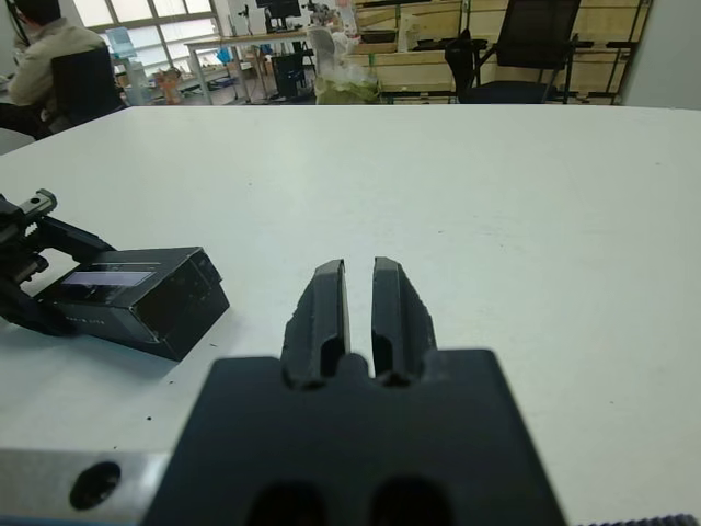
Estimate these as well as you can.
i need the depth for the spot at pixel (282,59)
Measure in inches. Roughly 151.6 in from the viewpoint.
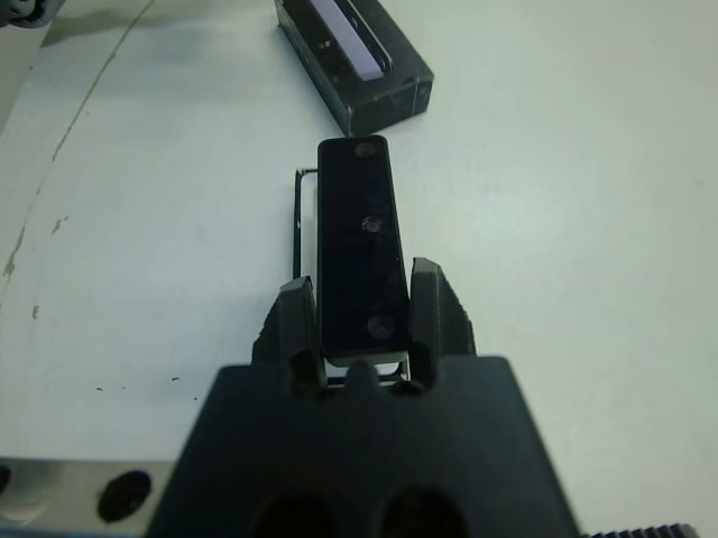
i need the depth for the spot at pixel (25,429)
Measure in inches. Roughly 5.9 in from the viewpoint.
